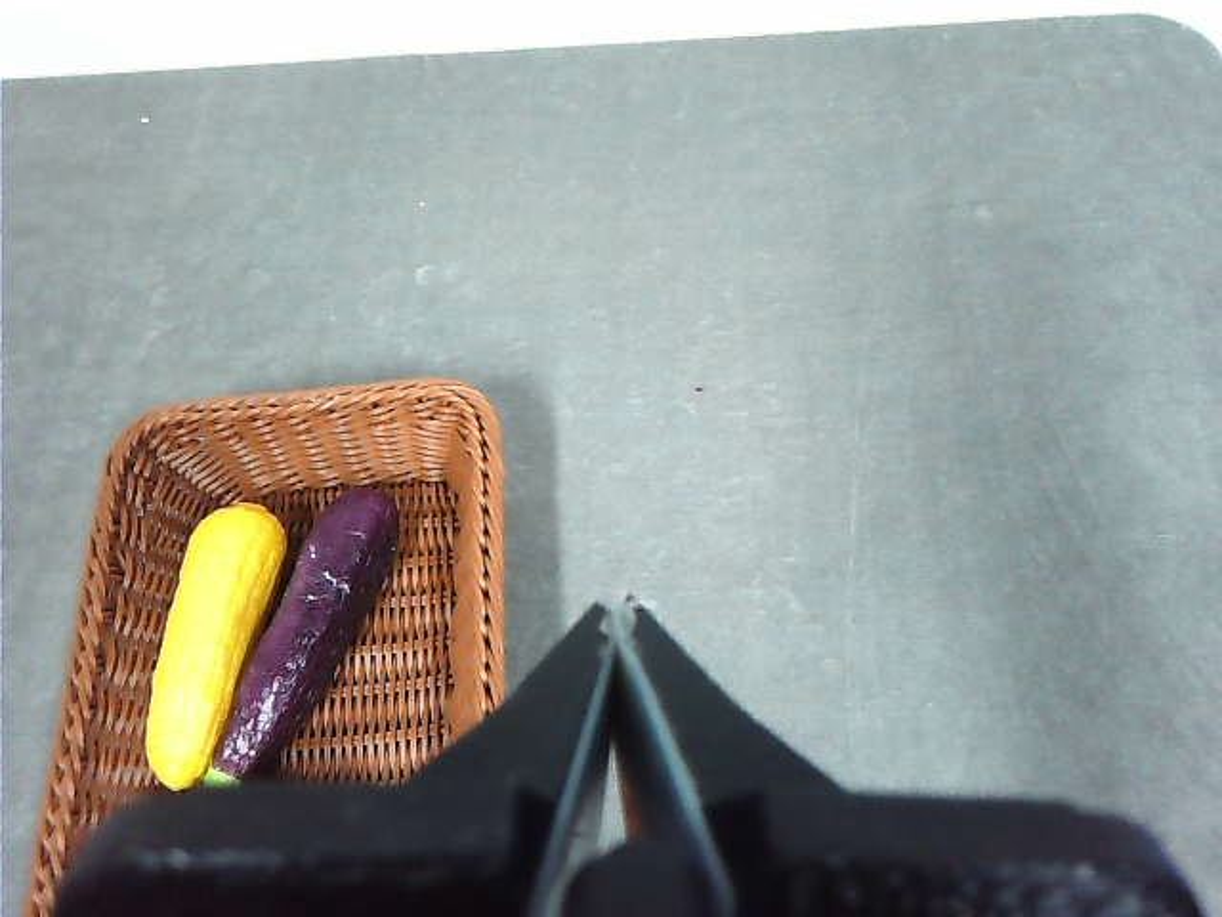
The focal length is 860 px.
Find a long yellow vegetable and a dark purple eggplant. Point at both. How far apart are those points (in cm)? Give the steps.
Long yellow vegetable: pixel (216, 642), depth ≈ 39.2 cm
Dark purple eggplant: pixel (308, 631), depth ≈ 39.1 cm
Difference across the image ≈ 4.2 cm
Depth difference = 39.2 - 39.1 = 0.1 cm
Total distance = sqrt(difference across the image^2 + depth difference^2) = sqrt(4.2^2 + 0.1^2) = 4.2 cm
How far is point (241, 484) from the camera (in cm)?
45.3
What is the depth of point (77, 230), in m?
0.55
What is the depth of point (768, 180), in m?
0.56
